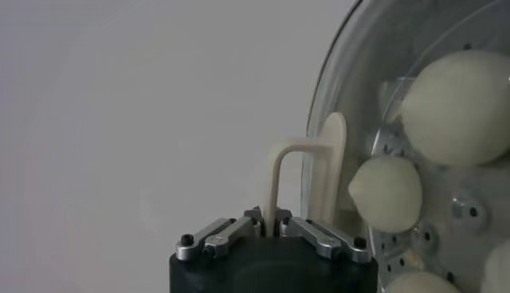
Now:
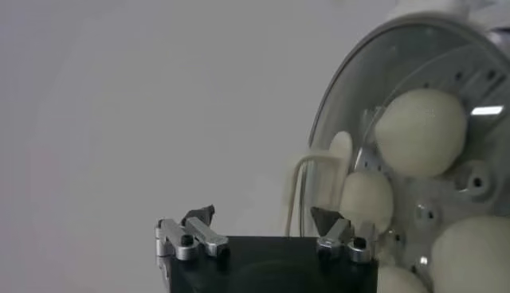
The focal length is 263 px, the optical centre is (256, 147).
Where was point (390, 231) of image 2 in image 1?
[415, 228]
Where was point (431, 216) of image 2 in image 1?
[474, 214]
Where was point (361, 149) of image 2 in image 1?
[379, 129]
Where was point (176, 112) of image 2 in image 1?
[171, 98]
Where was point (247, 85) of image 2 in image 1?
[247, 63]
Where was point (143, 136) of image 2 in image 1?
[138, 126]
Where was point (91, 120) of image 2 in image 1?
[80, 112]
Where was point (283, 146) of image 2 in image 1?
[290, 129]
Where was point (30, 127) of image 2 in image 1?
[17, 123]
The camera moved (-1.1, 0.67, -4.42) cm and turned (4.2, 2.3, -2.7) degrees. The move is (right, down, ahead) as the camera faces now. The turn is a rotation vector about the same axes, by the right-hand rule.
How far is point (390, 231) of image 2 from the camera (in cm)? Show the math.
Same point in image 1: (415, 228)
Lens distortion: small
Without the rotation = (415, 228) rotated by (-4.2, -2.3, 2.7) degrees = (400, 255)
Parallax in y = 255 - 231 = 24 px
Pixels from centre = 255 - 147 = 108 px
Depth = (focal length * move down - pixels from centre * move ahead) / parallax = (263 * 0.67 - 108 * (-4.42)) / 24 = (176.21 - (-477.36)) / 24 = 653.57 / 24 = 27.2 cm
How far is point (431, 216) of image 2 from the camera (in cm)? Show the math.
Same point in image 1: (474, 214)
Lens distortion: small
Without the rotation = (474, 214) rotated by (-4.2, -2.3, 2.7) degrees = (458, 242)
Parallax in x = 458 - 431 = 27 px
Pixels from centre = 458 - 256 = 202 px
Depth = (focal length * move right - pixels from centre * move ahead) / parallax = (263 * (-1.1) - 202 * (-4.42)) / 27 = (-289.3 - (-892.84)) / 27 = 603.54 / 27 = 22.4 cm
